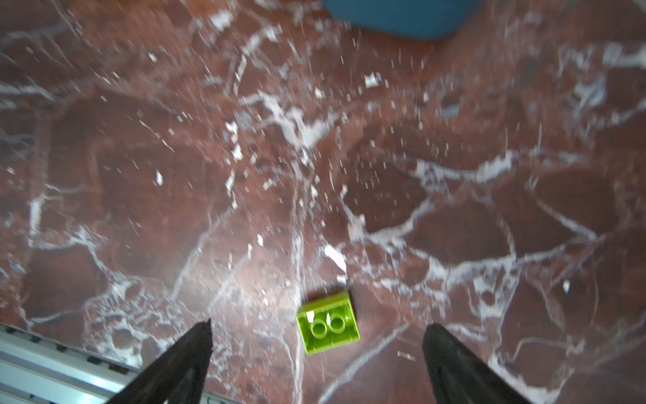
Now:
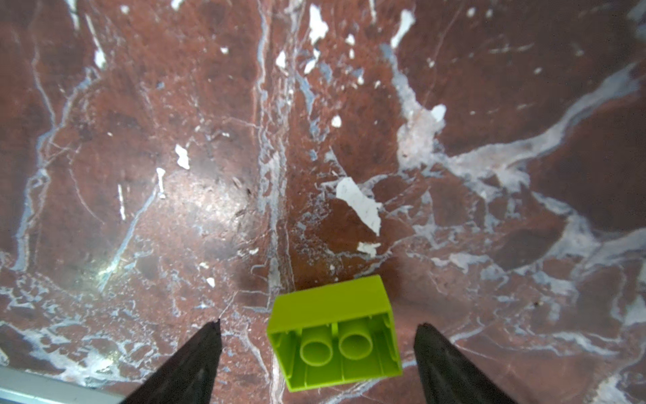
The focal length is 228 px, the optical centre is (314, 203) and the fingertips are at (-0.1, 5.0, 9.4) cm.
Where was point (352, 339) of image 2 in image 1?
[335, 320]
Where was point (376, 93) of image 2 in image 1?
[337, 213]
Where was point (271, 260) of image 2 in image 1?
[296, 288]
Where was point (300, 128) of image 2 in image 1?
[309, 226]
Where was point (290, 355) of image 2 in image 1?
[307, 332]
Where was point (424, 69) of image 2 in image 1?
[353, 204]
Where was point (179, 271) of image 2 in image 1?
[251, 296]
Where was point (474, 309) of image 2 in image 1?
[400, 312]
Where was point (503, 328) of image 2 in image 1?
[419, 323]
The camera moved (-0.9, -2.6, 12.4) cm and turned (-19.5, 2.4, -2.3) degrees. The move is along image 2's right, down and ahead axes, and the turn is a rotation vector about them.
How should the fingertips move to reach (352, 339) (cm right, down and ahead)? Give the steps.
Same point in image 1: (335, 320)
Lens distortion: small
With the camera's turn undone = (335, 320) rotated by (19.5, -2.4, 2.3) degrees = (321, 234)
Disparity in y = 234 − 339 = -105 px
Pixels from centre = 234 − 203 = 31 px
Depth = (focal length × move down − pixels from centre × move ahead) / disparity = (228 × (-2.6) − 31 × 12.4) / (-105) = (-592.8 − 384.4) / (-105) = -977.2 / (-105) = 9.3 cm
Right of the camera ≈ 1.5 cm
Down from the camera ≈ 5.2 cm
Offset = (right, down, depth) − fingertips = (1.5, 5.2, 9.3) − (-0.1, 5.0, 9.4) = (1.6, 0.2, -0.1) cm
Is that point where the fingertips would close? yes
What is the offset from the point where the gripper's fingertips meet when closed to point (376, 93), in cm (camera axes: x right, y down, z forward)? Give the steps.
Same point in image 1: (337, 213)
Lens distortion: small
With the camera's turn undone = (337, 213) rotated by (19.5, -2.4, 2.3) degrees = (329, 134)
Disparity in x = 329 − 376 = -47 px
Pixels from centre = 329 − 314 = 15 px
Depth = (focal length × move right − pixels from centre × move ahead) / disparity = (228 × (-0.9) − 15 × 12.4) / (-47) = (-205.2 − 186) / (-47) = -391.2 / (-47) = 8.3 cm
Right of the camera ≈ 2.3 cm
Down from the camera ≈ -3.8 cm
Offset = (right, down, depth) − fingertips = (2.3, -3.8, 8.3) − (-0.1, 5.0, 9.4) = (2.4, -8.8, -1.1) cm
Is that point where the fingertips would close? no
